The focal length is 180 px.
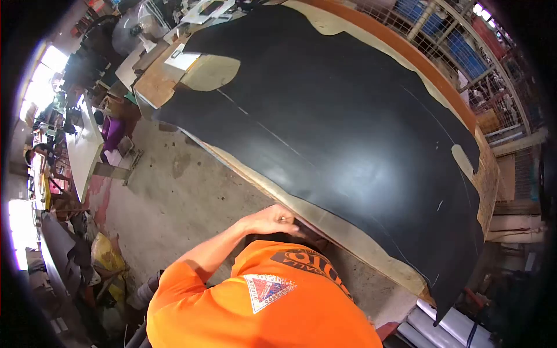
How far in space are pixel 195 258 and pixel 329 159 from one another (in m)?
0.51

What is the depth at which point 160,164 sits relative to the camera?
1.48 meters

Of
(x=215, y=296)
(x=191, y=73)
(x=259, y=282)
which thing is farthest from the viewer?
(x=191, y=73)

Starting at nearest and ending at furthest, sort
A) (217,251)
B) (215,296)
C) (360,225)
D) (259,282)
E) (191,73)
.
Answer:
(215,296) → (259,282) → (217,251) → (360,225) → (191,73)

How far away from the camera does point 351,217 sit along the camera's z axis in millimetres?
572

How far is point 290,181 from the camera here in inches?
22.98

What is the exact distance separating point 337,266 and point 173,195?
5.166 feet

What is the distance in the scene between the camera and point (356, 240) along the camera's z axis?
55.9 centimetres

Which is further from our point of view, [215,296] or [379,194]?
[379,194]

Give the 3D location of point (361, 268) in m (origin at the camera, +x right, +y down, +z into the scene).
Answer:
(0.723, 0.784, 1.345)

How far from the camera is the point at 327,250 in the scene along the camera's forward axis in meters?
1.25

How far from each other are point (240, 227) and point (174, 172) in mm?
1389

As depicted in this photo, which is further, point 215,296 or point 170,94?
point 170,94

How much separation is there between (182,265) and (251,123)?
49.9 cm

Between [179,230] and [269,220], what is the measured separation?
1372mm

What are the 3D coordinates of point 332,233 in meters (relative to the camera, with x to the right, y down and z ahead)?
(0.174, 0.179, 0.565)

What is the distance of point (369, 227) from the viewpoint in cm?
56.4

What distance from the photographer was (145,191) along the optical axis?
147.6cm

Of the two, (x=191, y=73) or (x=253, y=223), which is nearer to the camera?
(x=253, y=223)

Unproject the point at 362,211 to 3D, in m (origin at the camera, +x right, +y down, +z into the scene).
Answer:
(0.286, 0.107, 0.573)

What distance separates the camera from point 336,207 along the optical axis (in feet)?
1.89

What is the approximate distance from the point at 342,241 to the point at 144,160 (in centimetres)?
199.1

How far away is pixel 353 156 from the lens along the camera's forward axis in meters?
0.59
